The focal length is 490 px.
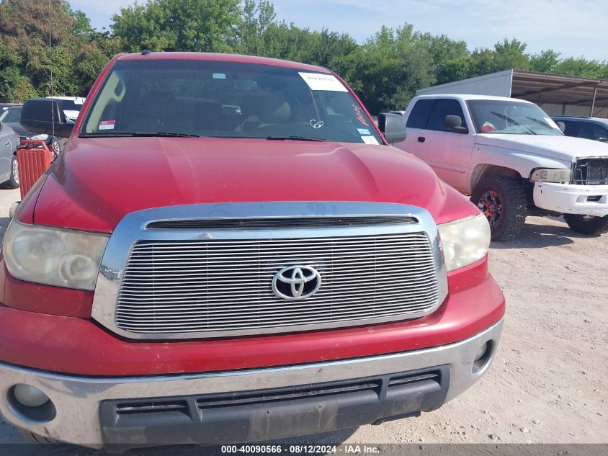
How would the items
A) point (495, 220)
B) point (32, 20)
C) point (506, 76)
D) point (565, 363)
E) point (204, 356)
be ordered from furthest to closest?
1. point (32, 20)
2. point (506, 76)
3. point (495, 220)
4. point (565, 363)
5. point (204, 356)

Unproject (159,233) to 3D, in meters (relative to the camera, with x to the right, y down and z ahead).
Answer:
(-0.48, 0.02, 1.65)

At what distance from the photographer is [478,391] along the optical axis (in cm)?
296

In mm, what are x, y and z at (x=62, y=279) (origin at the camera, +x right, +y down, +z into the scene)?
(-847, 179, 1734)

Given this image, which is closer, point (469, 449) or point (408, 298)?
point (408, 298)

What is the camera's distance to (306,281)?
69.2 inches

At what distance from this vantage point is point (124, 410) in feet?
5.45

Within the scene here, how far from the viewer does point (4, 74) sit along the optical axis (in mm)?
32485

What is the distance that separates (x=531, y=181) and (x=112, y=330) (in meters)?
5.73

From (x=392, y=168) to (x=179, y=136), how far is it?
1.19 metres

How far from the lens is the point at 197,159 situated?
7.04 ft

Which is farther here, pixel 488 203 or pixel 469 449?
pixel 488 203

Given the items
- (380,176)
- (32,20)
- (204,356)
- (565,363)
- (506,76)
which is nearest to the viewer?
(204,356)

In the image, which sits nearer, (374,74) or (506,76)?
(506,76)

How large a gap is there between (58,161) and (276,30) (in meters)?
56.7

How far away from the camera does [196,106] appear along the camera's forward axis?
2.97 m

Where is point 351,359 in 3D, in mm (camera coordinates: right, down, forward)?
(176, 484, 1818)

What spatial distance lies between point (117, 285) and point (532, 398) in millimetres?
2475

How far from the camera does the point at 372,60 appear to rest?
155 feet

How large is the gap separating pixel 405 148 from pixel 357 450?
22.7ft

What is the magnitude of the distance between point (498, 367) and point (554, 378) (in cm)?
34

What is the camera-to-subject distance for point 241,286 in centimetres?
172

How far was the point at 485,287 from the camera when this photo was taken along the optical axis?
2.23 meters
